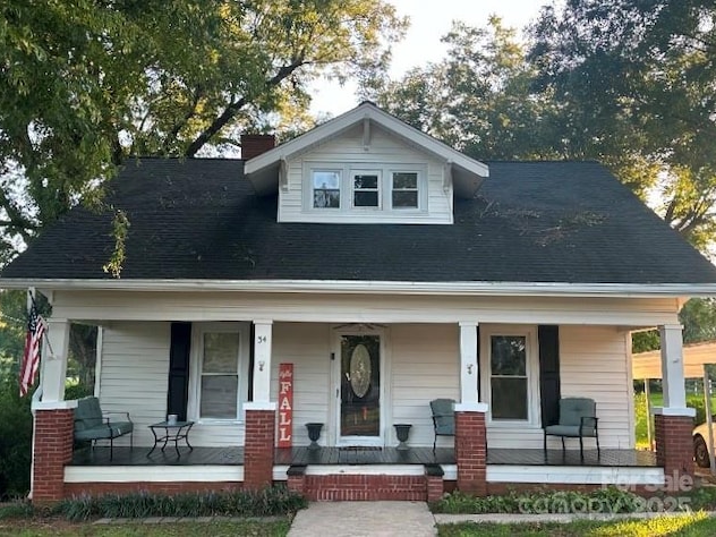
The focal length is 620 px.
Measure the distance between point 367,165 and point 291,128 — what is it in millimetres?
12865

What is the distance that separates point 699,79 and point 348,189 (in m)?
9.97

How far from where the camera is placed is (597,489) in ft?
28.6

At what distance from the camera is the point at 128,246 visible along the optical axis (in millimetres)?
9909

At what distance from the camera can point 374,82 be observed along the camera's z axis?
950 inches

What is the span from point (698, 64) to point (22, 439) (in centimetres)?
1704

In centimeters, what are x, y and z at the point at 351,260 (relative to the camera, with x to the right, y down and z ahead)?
(-10, -13, 966)

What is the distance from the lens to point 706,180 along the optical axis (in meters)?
17.1

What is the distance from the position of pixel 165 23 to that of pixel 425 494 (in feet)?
23.0

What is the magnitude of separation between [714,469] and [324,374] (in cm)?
711

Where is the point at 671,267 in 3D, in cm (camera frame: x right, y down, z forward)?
(476, -1, 947)

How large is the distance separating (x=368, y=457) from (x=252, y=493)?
6.51 feet

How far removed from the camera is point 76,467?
868 centimetres

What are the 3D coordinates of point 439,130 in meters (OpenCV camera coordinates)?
(3.47, -5.90, 26.68)

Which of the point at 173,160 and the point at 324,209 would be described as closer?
the point at 324,209

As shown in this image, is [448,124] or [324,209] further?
[448,124]

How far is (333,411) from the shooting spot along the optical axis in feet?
35.4

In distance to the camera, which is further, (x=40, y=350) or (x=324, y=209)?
(x=324, y=209)

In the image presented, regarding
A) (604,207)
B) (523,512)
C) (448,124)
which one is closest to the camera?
(523,512)

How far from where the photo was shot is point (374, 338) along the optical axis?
10993 mm

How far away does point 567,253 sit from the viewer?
9.89 metres

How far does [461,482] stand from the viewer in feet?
28.6

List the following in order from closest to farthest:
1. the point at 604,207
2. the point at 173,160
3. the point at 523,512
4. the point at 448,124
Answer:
the point at 523,512, the point at 604,207, the point at 173,160, the point at 448,124
